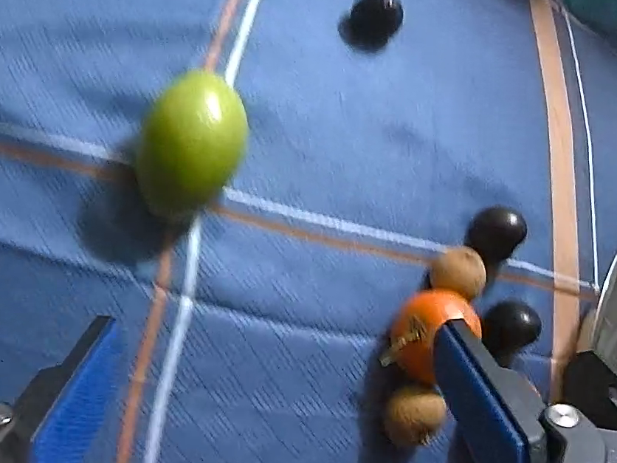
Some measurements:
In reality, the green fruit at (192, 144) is 50mm wide.
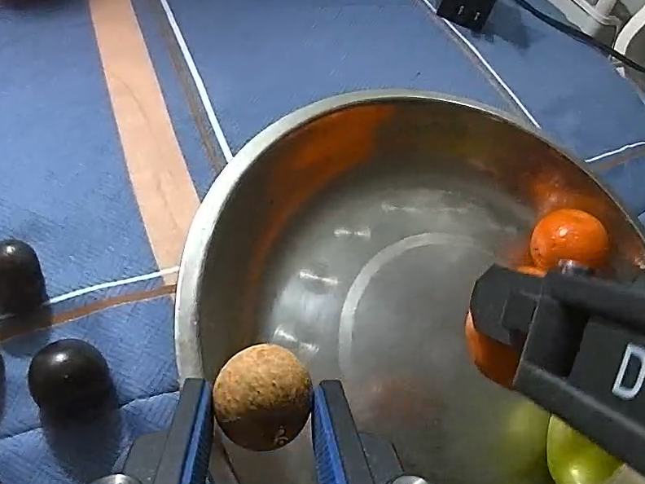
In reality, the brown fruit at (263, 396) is 23mm wide.
